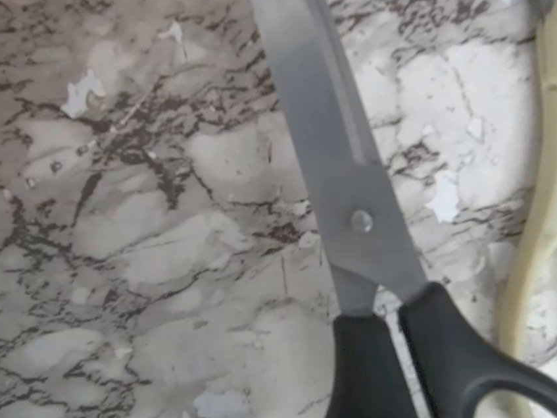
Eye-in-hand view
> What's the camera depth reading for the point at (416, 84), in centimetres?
Somewhere near 12.1 centimeters.
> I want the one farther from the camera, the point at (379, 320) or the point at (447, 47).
The point at (447, 47), by depth.
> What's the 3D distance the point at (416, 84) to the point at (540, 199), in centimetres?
About 4.3 centimeters, straight-line.
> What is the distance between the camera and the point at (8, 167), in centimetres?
I'd estimate 12.5 centimeters.
